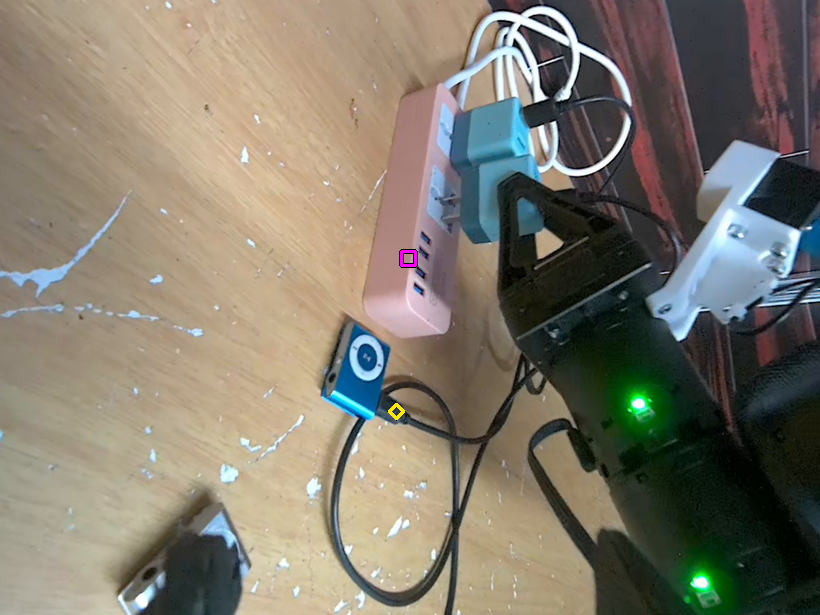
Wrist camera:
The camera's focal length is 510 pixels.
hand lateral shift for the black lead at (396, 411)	0.4 cm to the left
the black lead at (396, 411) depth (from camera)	29.8 cm
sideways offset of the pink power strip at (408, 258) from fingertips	0.3 cm to the right
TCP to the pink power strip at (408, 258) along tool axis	20.3 cm
